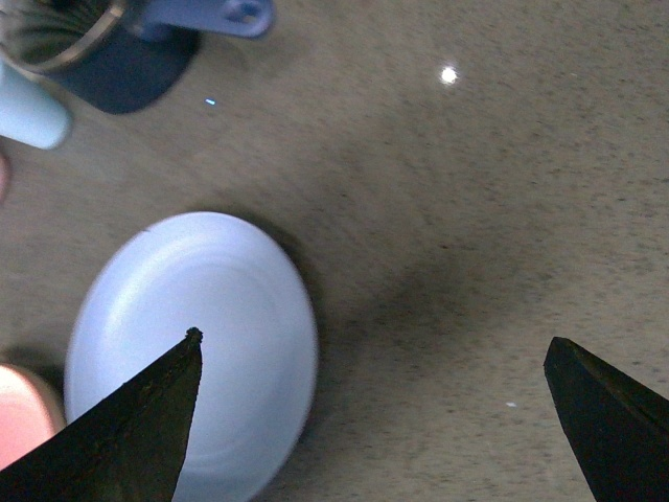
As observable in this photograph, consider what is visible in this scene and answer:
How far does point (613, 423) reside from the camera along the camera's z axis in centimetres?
7.8

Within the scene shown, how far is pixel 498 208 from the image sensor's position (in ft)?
0.913

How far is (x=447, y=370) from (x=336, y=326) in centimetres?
8.1

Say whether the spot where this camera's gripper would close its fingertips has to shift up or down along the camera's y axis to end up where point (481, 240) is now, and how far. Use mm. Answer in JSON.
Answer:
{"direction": "up", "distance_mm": 33}

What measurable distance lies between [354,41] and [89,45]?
8.84 inches

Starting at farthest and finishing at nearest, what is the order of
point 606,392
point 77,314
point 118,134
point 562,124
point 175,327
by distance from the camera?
point 118,134 → point 77,314 → point 175,327 → point 562,124 → point 606,392

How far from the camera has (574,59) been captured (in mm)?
287

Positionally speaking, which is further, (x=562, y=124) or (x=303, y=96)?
(x=303, y=96)

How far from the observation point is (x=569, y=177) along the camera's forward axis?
0.267 meters

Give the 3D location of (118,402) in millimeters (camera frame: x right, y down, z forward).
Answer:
(-39, 26, 74)

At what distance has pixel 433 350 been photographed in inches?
10.59

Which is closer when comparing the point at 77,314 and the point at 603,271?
the point at 603,271

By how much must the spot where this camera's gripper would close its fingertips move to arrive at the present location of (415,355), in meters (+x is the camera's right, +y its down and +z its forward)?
(0.045, 0.042, 0.172)

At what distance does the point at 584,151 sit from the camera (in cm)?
26.8

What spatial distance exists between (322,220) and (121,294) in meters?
0.184

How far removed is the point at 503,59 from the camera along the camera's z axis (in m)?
0.306

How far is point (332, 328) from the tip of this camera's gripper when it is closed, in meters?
0.199

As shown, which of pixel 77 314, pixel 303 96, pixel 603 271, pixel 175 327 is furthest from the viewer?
pixel 77 314

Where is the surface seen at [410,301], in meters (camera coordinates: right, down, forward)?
(0.051, 0.031, 0.283)

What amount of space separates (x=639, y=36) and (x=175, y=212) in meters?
0.380

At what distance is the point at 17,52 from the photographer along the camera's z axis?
1.270ft

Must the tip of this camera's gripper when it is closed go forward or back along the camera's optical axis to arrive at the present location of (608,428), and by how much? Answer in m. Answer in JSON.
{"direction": "back", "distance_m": 0.022}

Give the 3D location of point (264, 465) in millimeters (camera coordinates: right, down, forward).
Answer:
(-46, 137, 270)

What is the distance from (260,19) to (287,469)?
11.86 inches

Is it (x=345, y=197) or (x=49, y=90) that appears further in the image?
(x=49, y=90)

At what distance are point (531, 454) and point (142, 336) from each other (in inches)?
11.62

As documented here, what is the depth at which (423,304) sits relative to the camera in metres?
0.279
